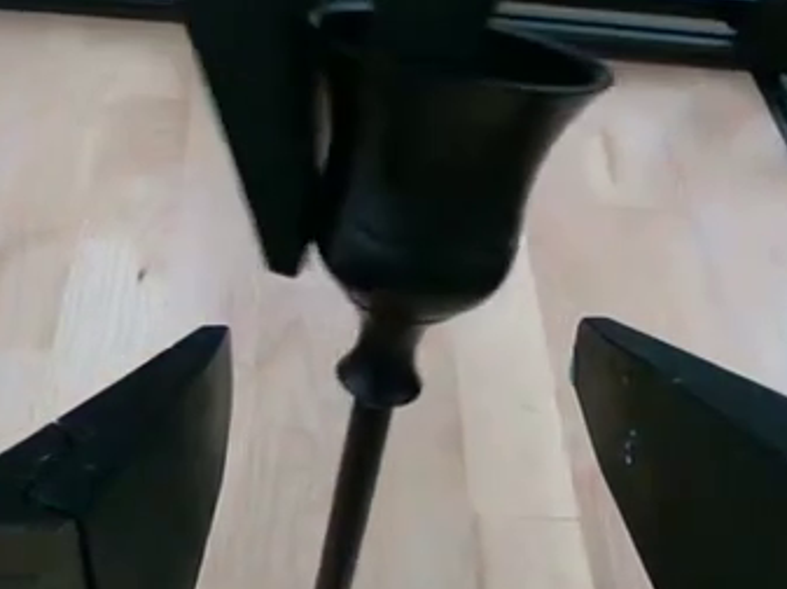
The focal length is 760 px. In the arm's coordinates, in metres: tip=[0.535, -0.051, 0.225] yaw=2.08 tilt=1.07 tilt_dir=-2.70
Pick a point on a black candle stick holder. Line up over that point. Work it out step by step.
Black candle stick holder: pixel (444, 127)
Going straight down, the gripper lands at: (398, 347)
Offset right in the picture ~ -0.005 m (as if seen from straight overhead; perspective puts the point's pixel right of the landing spot)
Offset up in the picture ~ -0.005 m (as if seen from straight overhead; perspective puts the point's pixel above the landing spot)
Picture right, in the arm's axes = (cos(yaw), sin(yaw)) = (cos(2.08), sin(2.08)) = (-0.487, 0.873)
Picture up, in the arm's axes = (-sin(yaw), cos(yaw)) = (-0.873, -0.487)
Move = offset right * picture right + offset up * picture up = -0.005 * (-0.487, 0.873) + (-0.005) * (-0.873, -0.487) = (0.007, -0.002) m
Goal = tip + move = (0.535, -0.051) + (0.007, -0.002) = (0.542, -0.053) m
Length of the move = sqrt(0.007**2 + (-0.002)**2) = 0.007 m
Lined up already (within 0.02 m)? 0.007 < 0.02, so yes
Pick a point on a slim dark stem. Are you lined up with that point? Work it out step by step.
Slim dark stem: pixel (372, 419)
Going straight down, the gripper lands at: (398, 347)
Offset right in the picture ~ -0.006 m
Offset up in the picture ~ -0.014 m
Picture right, in the arm's axes = (cos(yaw), sin(yaw)) = (cos(2.08), sin(2.08)) = (-0.487, 0.873)
Picture up, in the arm's axes = (-sin(yaw), cos(yaw)) = (-0.873, -0.487)
Move = offset right * picture right + offset up * picture up = -0.006 * (-0.487, 0.873) + (-0.014) * (-0.873, -0.487) = (0.015, 0.002) m
Goal = tip + move = (0.535, -0.051) + (0.015, 0.002) = (0.550, -0.049) m
Length of the move = sqrt(0.015**2 + 0.002**2) = 0.015 m
Lined up (within 0.02 m)? 0.015 < 0.02, so yes
